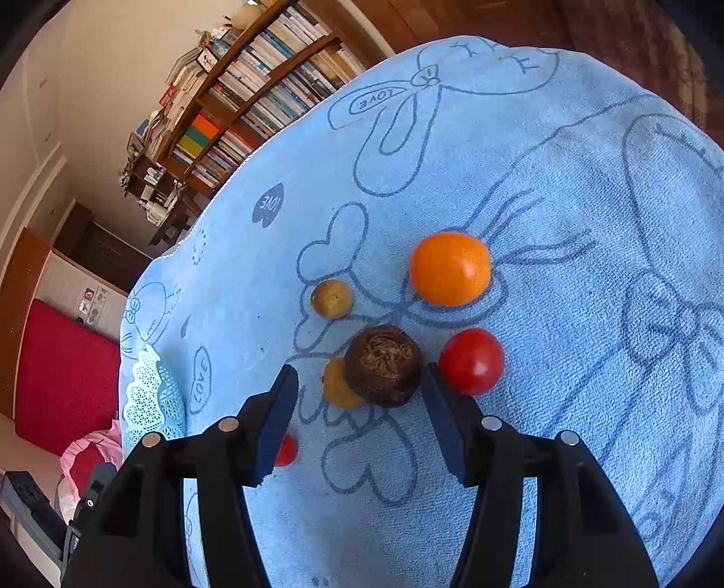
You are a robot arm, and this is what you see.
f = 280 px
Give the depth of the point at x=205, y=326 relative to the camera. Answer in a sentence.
The image puts the point at x=205, y=326 at a depth of 30.6 cm.
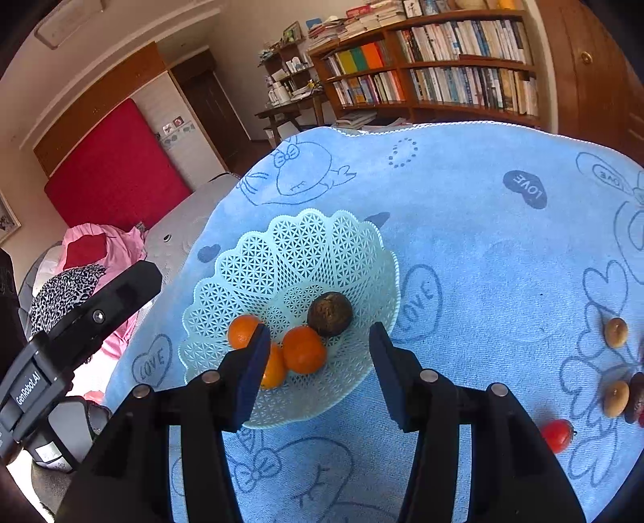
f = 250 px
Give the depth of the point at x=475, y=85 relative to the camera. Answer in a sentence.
The image puts the point at x=475, y=85 at a depth of 80.5 cm.
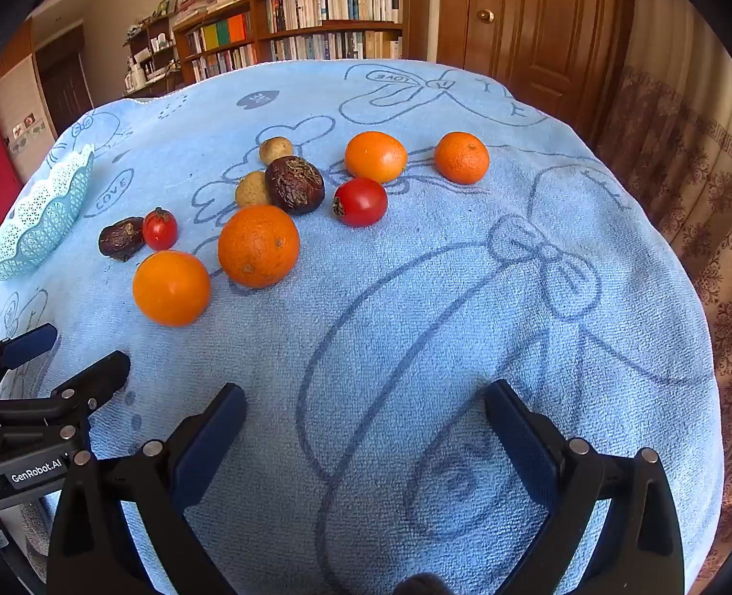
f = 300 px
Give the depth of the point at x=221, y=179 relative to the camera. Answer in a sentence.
The image puts the point at x=221, y=179 at a depth of 20.3 cm.
